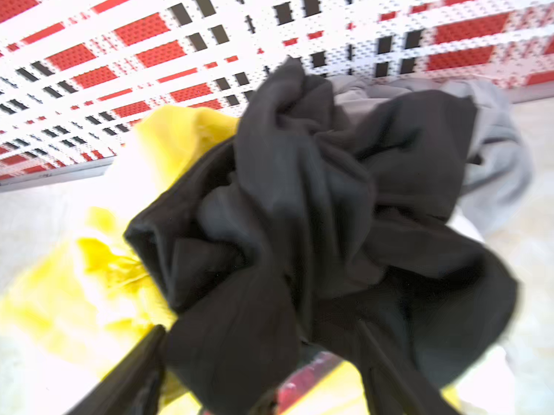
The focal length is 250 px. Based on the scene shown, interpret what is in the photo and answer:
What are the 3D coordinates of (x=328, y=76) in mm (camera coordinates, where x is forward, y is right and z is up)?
(344, 71, 172)

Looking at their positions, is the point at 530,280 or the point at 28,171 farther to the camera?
the point at 28,171

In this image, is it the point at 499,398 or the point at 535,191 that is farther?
the point at 535,191

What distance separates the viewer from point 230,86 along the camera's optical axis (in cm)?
36.0

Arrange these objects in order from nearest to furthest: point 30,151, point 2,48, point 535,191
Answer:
point 535,191 < point 2,48 < point 30,151

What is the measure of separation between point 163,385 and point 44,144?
60.6cm

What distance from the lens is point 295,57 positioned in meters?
0.32

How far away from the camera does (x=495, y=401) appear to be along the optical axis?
224 millimetres

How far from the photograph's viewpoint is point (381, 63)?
32.3 cm

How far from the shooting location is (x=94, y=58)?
1.015ft

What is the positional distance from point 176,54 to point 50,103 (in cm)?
25.2

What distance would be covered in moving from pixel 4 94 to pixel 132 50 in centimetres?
24.4

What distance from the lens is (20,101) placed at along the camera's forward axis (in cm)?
37.3

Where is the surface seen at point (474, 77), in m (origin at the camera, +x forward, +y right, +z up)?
(0.323, 0.251, 0.156)

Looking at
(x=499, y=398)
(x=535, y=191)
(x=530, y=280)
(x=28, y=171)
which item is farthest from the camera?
(x=28, y=171)

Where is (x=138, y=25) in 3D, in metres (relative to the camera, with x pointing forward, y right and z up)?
(0.273, -0.162, 0.199)

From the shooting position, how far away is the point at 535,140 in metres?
0.28

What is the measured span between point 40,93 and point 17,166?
30.6cm

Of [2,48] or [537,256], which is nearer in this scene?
[537,256]

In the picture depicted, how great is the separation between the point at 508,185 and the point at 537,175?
68 mm

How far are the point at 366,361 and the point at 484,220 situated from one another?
23.1 cm

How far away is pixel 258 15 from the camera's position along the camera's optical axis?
268 millimetres

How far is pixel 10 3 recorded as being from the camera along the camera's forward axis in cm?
24.5
